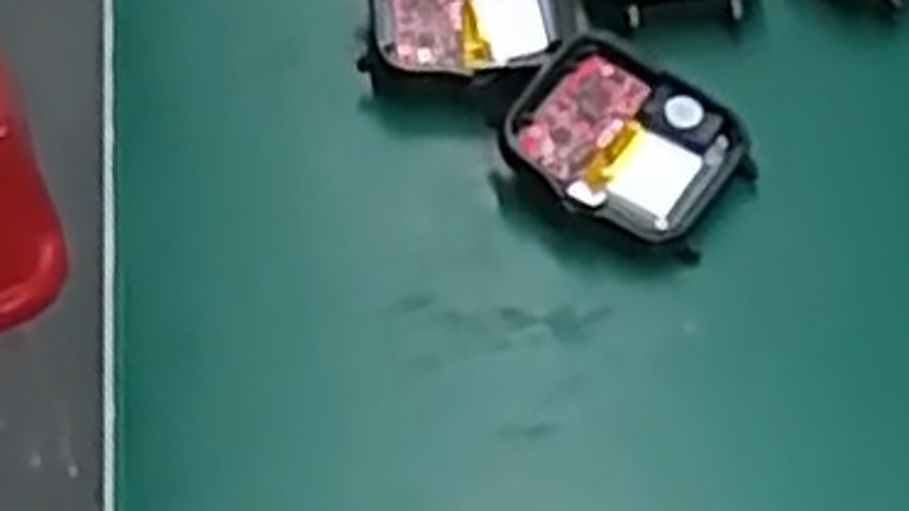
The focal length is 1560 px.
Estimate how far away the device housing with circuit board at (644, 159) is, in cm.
31.7
